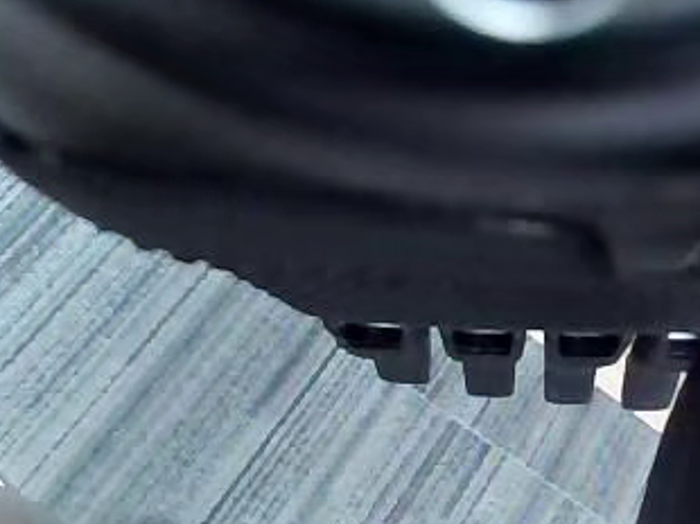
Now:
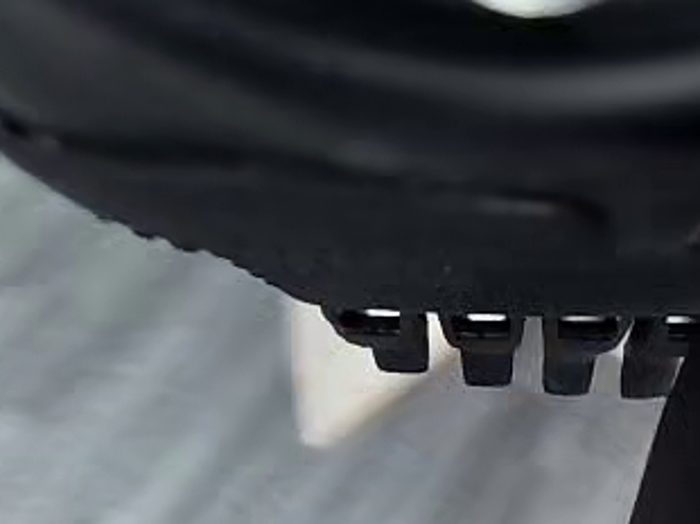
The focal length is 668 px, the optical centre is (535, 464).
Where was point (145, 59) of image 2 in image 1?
on the gripper
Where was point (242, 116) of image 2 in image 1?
on the gripper
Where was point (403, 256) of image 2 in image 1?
on the gripper
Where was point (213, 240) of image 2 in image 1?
on the gripper
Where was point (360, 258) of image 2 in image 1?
on the gripper
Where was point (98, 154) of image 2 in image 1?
on the gripper
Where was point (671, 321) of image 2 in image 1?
on the gripper
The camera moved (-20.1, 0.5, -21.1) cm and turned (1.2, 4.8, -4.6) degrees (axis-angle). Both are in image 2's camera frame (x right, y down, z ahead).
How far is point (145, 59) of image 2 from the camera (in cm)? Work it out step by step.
Match in image 1: it moves with the camera, so can't triangulate
Depth by eye ≈ 4.2 cm
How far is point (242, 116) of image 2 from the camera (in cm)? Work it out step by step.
Match in image 1: it moves with the camera, so can't triangulate
Depth by eye ≈ 4.5 cm
